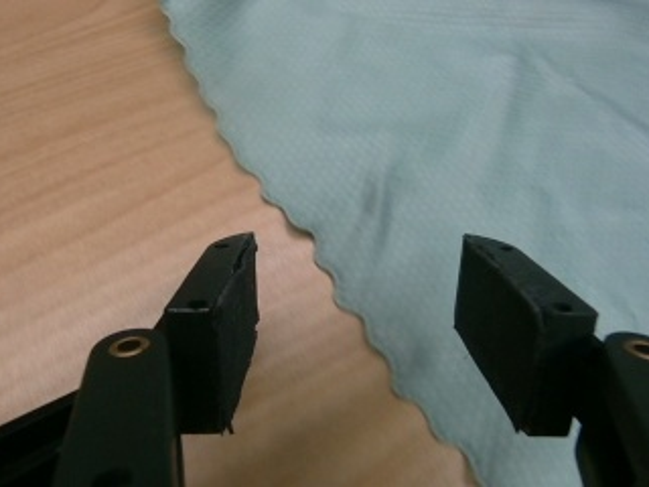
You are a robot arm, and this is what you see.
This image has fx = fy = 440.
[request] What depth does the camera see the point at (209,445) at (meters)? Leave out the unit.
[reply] 0.102
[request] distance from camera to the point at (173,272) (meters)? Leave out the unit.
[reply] 0.121
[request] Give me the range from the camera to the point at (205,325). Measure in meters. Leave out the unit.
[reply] 0.068
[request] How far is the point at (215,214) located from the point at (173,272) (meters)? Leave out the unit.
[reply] 0.022
